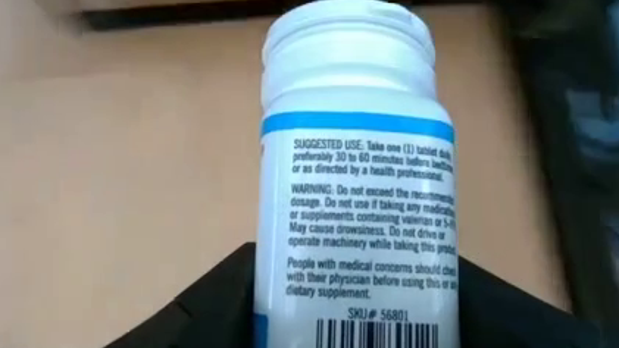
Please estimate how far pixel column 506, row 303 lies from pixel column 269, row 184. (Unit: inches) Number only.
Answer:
1.8
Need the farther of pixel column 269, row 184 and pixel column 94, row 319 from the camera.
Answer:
pixel column 94, row 319
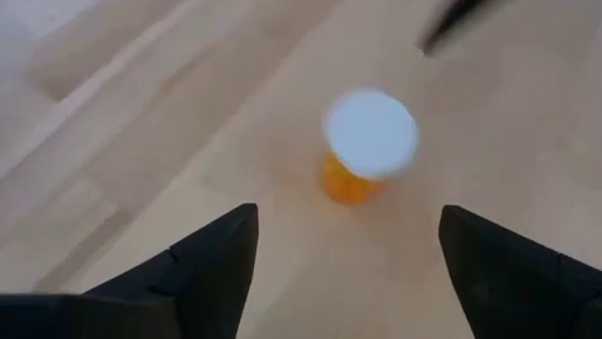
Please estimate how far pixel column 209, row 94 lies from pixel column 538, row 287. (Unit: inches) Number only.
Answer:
9.2
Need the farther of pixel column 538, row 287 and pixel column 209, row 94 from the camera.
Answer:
pixel column 209, row 94
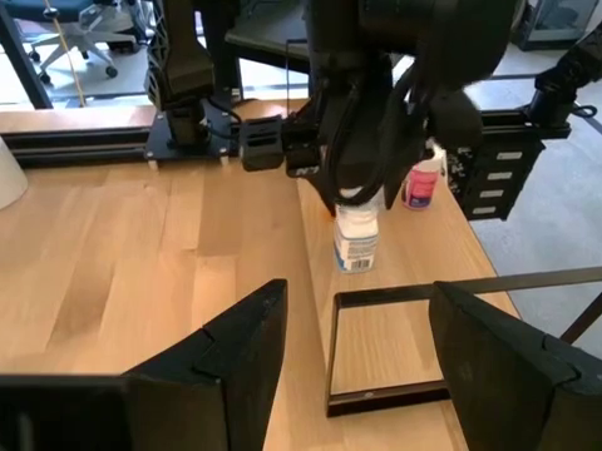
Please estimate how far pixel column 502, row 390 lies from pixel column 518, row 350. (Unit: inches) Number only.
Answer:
0.3
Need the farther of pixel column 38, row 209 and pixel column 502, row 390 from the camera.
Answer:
pixel column 38, row 209
